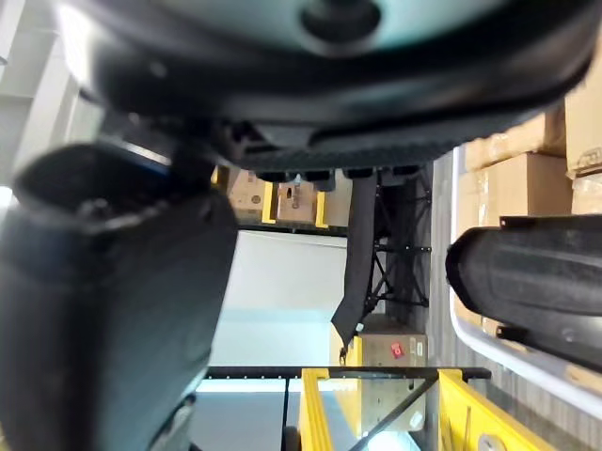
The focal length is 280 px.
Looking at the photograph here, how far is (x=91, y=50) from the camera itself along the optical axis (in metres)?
0.045

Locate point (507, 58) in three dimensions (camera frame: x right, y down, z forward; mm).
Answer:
(31, -27, 45)

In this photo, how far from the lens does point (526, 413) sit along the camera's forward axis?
83.3 centimetres

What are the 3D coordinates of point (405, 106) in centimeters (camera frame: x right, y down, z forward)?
(1.7, -2.2, 5.1)

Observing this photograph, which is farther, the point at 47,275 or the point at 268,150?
the point at 268,150

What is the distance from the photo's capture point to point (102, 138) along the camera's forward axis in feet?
0.172

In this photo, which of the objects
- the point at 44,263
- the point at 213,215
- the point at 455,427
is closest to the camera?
the point at 44,263

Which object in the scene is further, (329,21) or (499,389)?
(499,389)

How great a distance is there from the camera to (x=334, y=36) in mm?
45

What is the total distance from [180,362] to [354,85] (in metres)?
0.069

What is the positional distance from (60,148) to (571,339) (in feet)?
1.066

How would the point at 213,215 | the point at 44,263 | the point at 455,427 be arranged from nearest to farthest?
the point at 44,263 < the point at 213,215 < the point at 455,427

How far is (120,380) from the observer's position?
5.1 cm

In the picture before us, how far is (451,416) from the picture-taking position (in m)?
0.907

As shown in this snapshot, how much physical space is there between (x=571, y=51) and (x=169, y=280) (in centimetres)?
8.0

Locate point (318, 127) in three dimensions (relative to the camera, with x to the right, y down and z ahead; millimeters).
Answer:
(2, -21, 57)

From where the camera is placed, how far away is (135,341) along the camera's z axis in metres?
0.052

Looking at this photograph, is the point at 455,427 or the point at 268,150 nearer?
the point at 268,150

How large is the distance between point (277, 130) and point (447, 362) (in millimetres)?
1540

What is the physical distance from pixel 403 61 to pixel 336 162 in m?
0.029

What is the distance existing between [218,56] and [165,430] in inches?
3.27

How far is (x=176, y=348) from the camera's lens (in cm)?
6.3

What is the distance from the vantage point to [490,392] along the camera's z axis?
986 millimetres
